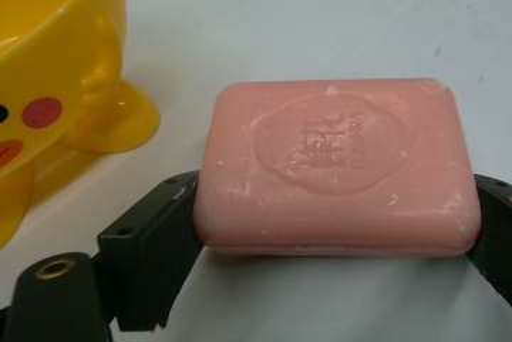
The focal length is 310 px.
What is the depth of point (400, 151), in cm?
8.1
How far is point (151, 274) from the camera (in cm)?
6.4
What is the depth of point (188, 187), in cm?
8.2
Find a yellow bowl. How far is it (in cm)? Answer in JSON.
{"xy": [57, 86], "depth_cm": 8.1}
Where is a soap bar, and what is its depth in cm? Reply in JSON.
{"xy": [334, 167], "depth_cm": 7.9}
